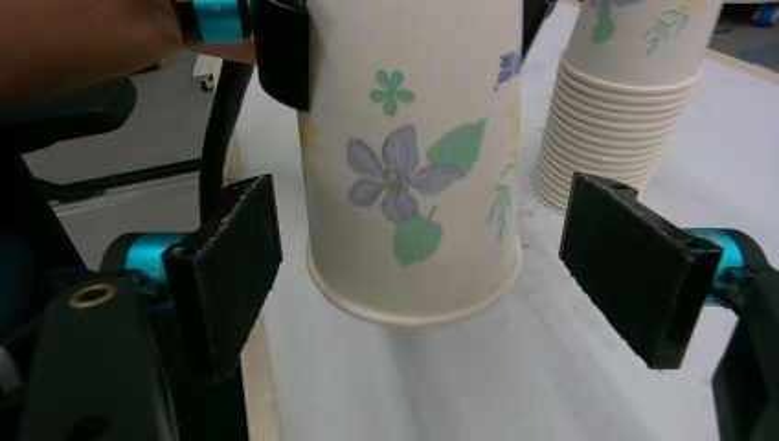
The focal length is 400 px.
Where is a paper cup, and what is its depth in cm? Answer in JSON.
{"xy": [410, 124], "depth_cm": 8.4}
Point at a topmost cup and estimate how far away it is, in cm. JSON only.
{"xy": [640, 39], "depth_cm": 19.2}
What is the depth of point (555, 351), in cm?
20.1
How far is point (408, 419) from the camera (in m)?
0.182
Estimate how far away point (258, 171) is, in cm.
33.2
